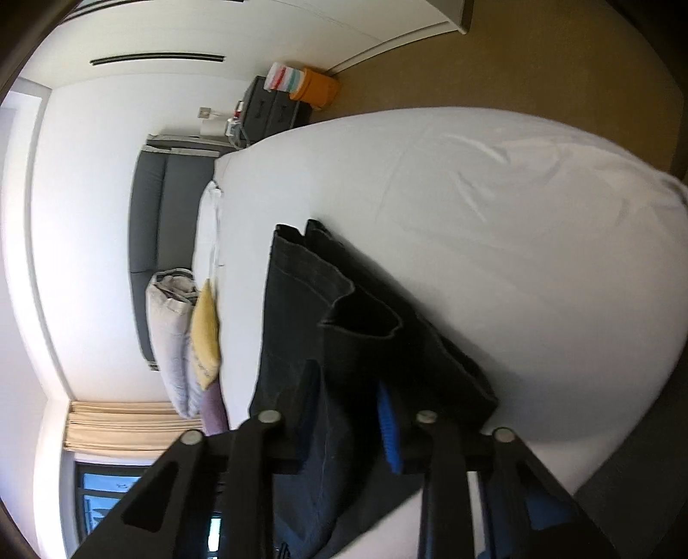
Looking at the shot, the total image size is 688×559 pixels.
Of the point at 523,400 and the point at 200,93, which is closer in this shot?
the point at 523,400

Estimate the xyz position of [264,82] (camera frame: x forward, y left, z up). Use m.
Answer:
(1.347, 0.552, 1.553)

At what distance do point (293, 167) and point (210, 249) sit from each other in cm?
139.8

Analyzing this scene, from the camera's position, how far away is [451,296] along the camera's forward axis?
0.384ft

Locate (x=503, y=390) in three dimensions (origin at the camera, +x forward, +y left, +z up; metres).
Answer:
(0.090, -0.067, -0.037)

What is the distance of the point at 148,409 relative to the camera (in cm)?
222.4

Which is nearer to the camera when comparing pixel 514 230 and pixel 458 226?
pixel 514 230

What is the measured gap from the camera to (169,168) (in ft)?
5.016

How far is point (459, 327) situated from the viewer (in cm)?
11.3

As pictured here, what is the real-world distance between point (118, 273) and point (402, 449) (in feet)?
8.672

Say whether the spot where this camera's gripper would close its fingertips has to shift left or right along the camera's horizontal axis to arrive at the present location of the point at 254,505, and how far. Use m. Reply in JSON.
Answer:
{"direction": "left", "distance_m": 0.021}

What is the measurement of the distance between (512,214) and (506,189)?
0.038 ft

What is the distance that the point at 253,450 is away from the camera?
6.2 cm

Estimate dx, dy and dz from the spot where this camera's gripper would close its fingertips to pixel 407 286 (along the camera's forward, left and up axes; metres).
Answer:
(0.013, -0.035, 0.044)

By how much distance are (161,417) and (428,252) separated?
10.446ft

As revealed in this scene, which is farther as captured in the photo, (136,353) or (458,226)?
(136,353)

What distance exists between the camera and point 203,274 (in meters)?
1.604

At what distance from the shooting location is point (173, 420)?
2.227m

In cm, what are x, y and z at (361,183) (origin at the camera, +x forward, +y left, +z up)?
(18.1, -1.5, 8.6)

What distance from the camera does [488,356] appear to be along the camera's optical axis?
9.8 cm

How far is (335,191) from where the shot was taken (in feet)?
0.713

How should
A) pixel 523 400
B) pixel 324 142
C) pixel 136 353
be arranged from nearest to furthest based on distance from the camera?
pixel 523 400 → pixel 324 142 → pixel 136 353

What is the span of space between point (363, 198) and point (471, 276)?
10.4 cm

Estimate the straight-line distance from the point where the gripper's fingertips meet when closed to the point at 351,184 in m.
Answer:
0.143

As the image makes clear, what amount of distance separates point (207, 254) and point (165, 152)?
98.4 cm

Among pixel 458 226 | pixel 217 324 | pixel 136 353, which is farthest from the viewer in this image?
pixel 136 353

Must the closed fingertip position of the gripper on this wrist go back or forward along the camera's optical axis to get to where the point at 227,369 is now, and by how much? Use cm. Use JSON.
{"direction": "forward", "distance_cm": 79.0}
